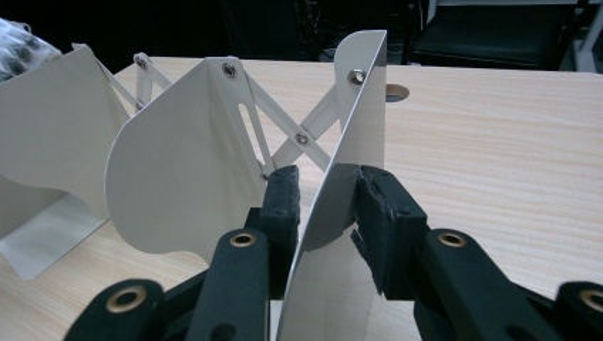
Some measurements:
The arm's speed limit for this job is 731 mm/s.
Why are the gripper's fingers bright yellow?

They aren't; they're black.

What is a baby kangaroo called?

A joey

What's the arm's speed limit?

731 mm/s

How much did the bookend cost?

The photo can't show what it cost.

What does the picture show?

A black gripper holds one panel of an off-white expandable metal rack on a light wood-grain table.

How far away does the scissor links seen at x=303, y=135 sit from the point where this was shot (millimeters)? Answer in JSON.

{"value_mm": 192}

